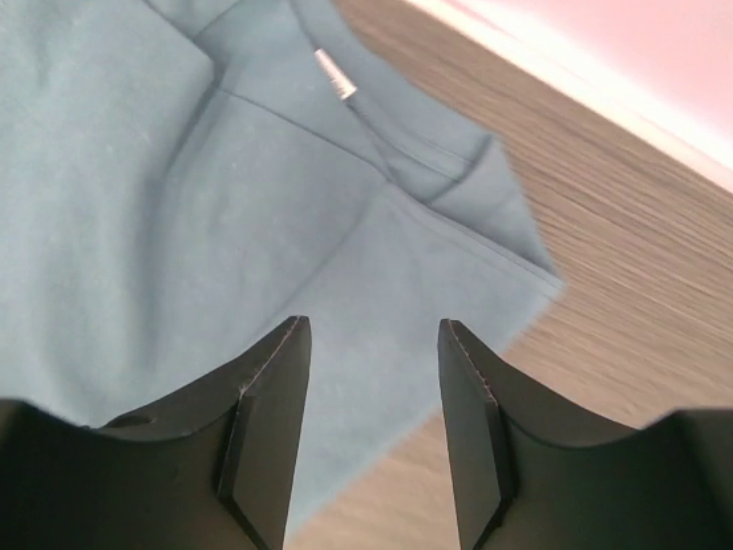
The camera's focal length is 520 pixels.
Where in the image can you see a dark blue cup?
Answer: not visible
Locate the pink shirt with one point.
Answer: no pink shirt in this image
Depth check: which is nearer the camera, the cloth at 153,148 or point 651,249?
Answer: the cloth at 153,148
